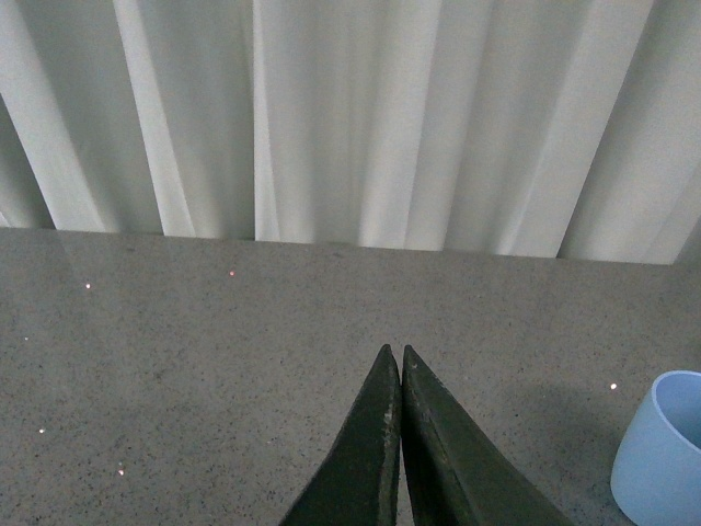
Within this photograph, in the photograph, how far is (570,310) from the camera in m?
0.528

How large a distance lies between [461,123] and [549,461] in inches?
14.64

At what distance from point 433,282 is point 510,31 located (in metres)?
0.299

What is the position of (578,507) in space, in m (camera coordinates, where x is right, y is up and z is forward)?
(0.171, -0.179, 0.324)

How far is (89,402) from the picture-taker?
1.264 feet

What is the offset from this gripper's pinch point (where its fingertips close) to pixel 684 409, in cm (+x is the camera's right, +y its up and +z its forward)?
(23.3, -8.0, 21.2)

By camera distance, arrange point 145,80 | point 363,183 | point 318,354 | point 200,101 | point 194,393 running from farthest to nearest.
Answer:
point 363,183
point 200,101
point 145,80
point 318,354
point 194,393

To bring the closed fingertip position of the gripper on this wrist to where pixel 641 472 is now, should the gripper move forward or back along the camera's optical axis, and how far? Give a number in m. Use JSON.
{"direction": "forward", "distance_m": 0.196}

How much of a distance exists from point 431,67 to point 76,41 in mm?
406

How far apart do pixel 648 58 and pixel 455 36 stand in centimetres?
21.8

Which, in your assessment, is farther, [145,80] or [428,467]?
[145,80]

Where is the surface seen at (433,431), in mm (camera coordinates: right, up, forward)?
(14, -26, 71)

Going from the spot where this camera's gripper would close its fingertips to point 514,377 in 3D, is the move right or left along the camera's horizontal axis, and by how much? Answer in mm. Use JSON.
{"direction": "right", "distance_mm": 154}

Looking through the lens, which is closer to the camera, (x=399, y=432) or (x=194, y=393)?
(x=399, y=432)

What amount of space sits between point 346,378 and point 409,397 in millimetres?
350

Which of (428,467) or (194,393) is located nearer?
(428,467)

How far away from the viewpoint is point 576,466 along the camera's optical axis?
352 mm

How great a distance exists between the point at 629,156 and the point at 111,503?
0.646m

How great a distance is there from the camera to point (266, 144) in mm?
529

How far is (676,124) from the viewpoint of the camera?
49.9 cm

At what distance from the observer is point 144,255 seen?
58.8 cm

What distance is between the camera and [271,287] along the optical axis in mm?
541

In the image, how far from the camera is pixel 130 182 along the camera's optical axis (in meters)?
0.617

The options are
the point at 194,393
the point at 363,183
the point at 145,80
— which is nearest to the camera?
the point at 194,393

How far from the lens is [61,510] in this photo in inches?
12.15

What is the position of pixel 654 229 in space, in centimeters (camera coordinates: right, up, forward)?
(41.6, 5.4, 59.2)

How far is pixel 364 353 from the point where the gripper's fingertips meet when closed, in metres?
0.357
